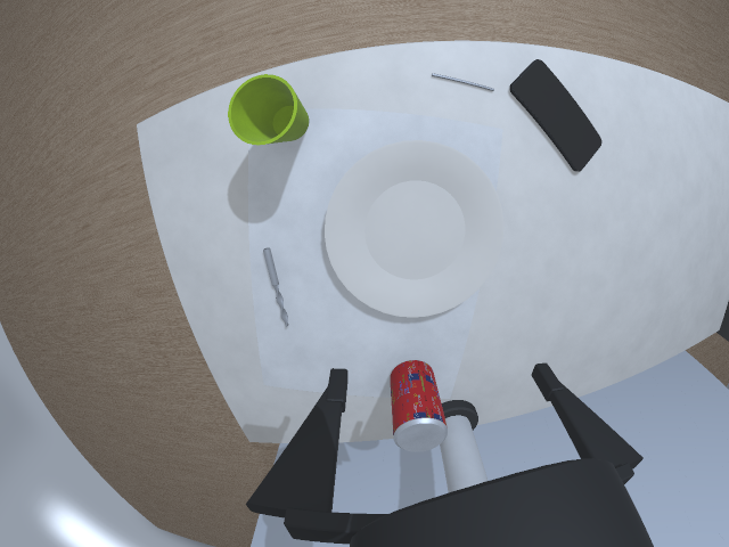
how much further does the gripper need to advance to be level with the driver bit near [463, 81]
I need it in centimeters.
Approximately 25.8 cm.
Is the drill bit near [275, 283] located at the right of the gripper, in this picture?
No.
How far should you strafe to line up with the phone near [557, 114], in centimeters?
20.0 cm right.
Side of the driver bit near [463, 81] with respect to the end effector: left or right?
Right.
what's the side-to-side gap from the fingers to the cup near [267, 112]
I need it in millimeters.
148 mm left.
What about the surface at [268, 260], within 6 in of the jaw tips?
No.
